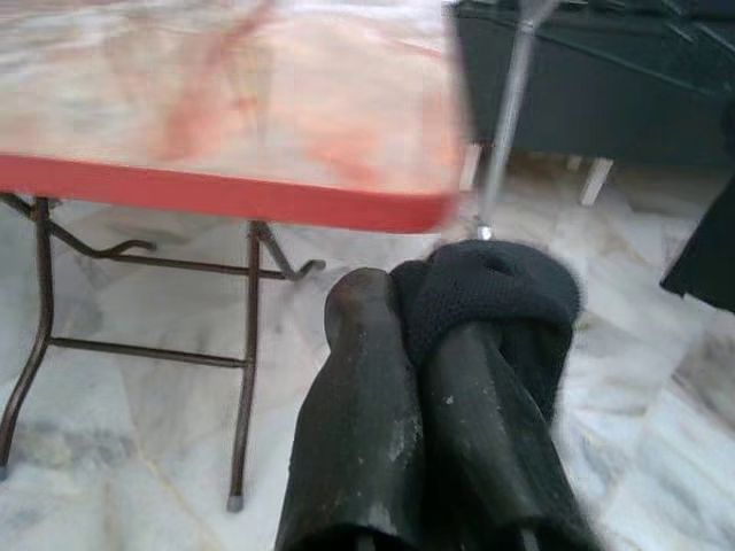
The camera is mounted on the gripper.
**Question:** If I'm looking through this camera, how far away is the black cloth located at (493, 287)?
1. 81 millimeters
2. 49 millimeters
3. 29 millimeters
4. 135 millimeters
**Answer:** 1

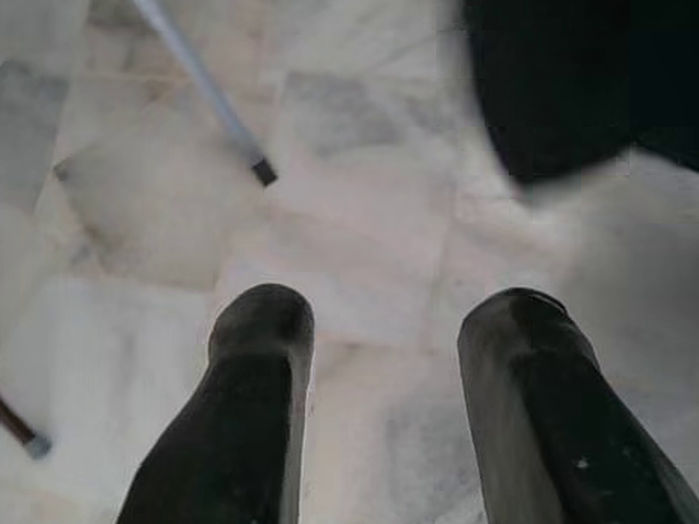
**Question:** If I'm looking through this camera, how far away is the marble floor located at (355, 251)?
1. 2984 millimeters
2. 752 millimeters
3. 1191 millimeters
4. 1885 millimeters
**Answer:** 2

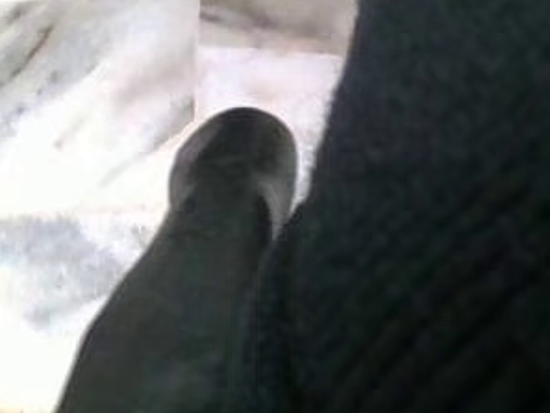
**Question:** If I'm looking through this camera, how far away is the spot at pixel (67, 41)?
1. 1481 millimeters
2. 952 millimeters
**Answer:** 2

